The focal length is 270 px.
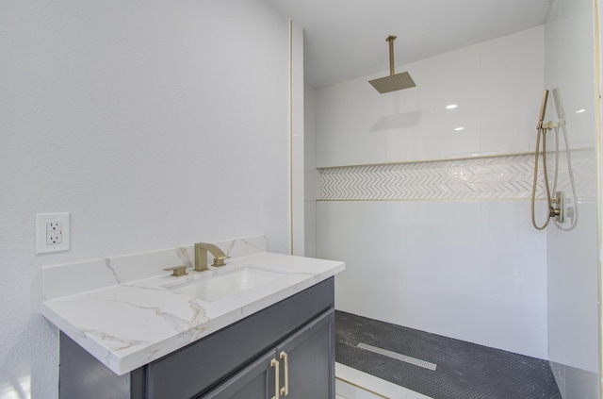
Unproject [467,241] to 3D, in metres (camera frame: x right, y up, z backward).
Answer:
(1.35, -0.34, -2.23)

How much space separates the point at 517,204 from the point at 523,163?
311 millimetres

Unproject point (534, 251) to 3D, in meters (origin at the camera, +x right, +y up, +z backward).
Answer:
(1.70, -0.38, -2.00)

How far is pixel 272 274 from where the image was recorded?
4.17 ft

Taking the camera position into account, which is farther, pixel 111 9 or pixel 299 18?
pixel 299 18

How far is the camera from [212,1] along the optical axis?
1.36 meters

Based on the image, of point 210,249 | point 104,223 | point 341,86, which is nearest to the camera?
point 104,223

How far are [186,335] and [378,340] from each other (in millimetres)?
1997

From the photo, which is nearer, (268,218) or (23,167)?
(23,167)

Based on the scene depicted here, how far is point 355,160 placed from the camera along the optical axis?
8.94 feet

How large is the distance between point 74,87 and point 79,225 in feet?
1.51

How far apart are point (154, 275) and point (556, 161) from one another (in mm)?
2210

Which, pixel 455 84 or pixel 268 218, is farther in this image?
pixel 455 84

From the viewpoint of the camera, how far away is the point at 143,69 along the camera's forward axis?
43.0 inches

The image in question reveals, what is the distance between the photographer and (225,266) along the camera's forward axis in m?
1.31

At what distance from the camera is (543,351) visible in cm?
196

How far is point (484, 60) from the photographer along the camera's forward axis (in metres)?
2.14

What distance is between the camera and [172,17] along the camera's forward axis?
120cm

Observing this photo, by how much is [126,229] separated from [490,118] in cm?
249

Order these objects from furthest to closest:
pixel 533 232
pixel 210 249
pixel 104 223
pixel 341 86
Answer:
1. pixel 341 86
2. pixel 533 232
3. pixel 210 249
4. pixel 104 223

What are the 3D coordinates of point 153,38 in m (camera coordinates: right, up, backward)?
(-0.61, 0.66, -1.12)

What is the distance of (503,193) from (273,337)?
2.09 meters

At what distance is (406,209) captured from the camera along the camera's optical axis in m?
2.49
